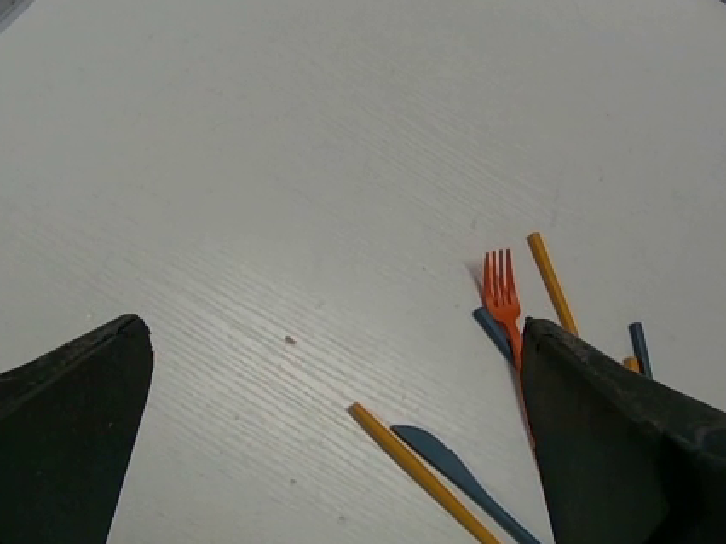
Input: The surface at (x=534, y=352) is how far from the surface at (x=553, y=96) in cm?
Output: approx 42.9 cm
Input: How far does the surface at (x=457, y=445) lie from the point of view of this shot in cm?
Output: I'd say 40.9 cm.
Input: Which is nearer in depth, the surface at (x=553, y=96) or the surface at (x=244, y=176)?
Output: It's the surface at (x=244, y=176).
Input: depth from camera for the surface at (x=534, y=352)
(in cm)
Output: 13.8 cm.
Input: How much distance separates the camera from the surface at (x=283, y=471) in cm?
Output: Maybe 37.6 cm.
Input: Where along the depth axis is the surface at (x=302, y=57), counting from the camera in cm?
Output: Somewhere near 46.8 cm.
